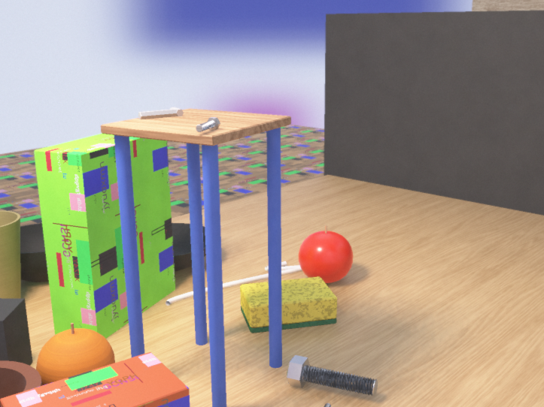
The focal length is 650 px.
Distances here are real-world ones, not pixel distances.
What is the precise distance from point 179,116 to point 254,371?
25.9 centimetres

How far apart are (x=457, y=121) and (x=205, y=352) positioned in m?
0.746

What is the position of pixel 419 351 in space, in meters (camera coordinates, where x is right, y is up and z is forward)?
(0.154, -0.155, 0.672)

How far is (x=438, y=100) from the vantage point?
48.40 inches

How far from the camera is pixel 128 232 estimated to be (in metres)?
0.571

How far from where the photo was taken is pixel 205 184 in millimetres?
510

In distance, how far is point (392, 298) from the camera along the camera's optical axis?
80.2 cm

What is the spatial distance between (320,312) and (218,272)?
23.1cm

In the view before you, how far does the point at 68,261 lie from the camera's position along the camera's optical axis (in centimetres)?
68.3

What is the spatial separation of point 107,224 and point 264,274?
252 mm

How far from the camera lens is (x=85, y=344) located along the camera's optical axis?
57.3 centimetres

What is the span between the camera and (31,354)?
0.677 metres

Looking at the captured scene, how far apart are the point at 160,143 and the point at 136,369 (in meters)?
0.343

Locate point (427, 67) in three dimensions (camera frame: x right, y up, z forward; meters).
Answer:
(0.297, 0.259, 1.230)

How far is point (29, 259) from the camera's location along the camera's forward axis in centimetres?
81.9

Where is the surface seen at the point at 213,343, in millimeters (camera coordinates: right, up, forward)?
(-50, -119, 547)

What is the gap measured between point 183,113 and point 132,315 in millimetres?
191

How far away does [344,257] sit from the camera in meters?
0.824
